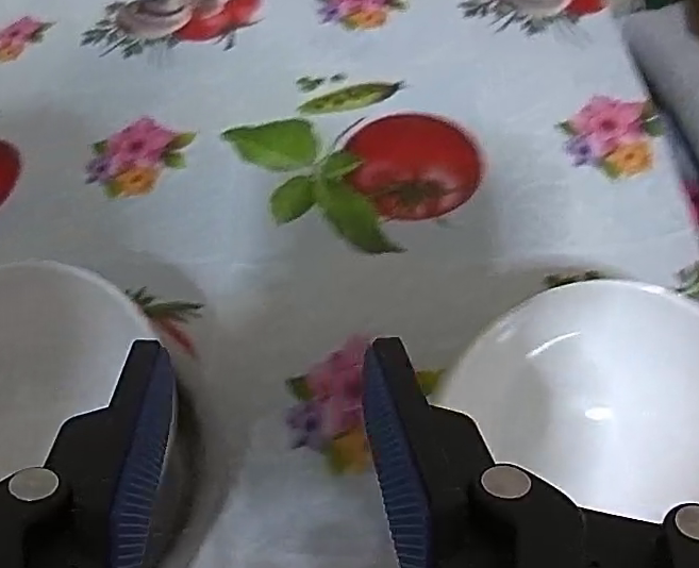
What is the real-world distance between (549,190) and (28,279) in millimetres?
225

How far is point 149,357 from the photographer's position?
113 millimetres

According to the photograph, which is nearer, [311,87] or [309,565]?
[309,565]

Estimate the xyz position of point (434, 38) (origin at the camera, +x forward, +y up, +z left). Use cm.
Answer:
(35.6, 13.9, -5.2)

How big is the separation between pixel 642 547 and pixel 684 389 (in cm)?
13.8

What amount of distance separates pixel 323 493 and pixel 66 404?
0.325 ft

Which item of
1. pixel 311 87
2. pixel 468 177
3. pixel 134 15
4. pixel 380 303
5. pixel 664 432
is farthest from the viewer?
pixel 134 15

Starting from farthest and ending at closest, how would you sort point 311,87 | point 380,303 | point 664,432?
point 311,87 → point 380,303 → point 664,432

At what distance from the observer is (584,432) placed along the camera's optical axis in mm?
222

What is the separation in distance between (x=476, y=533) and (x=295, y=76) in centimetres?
30.7

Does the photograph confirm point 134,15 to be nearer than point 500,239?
No

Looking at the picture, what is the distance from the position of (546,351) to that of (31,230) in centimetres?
25.1

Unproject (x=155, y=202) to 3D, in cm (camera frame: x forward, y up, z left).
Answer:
(30.9, 3.9, 9.4)

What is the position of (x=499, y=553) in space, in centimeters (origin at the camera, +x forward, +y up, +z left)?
(7.7, -3.5, -2.0)

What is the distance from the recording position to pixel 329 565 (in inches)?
8.62

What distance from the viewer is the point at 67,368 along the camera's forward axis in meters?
0.22

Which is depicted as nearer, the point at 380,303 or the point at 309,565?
the point at 309,565

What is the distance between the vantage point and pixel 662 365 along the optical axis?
20.0cm

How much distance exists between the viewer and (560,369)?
0.21 metres

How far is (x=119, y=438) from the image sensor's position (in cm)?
9.1

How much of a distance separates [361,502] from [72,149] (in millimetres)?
241

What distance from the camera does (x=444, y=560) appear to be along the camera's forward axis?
7.7cm

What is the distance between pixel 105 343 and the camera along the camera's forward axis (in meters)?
0.21
